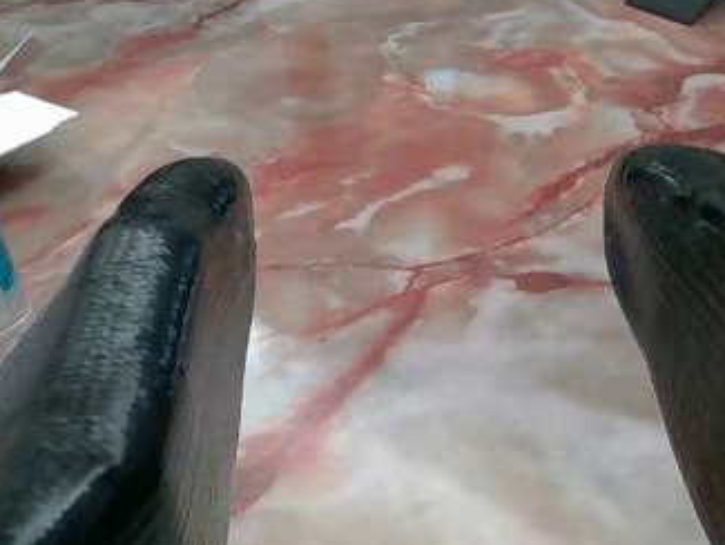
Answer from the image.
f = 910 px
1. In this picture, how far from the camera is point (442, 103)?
488 millimetres.
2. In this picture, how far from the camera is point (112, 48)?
644 millimetres.
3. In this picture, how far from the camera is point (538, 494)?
249 millimetres.
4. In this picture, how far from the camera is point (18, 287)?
295 millimetres.
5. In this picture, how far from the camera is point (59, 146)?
494 millimetres.
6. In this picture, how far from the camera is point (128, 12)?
725 millimetres.
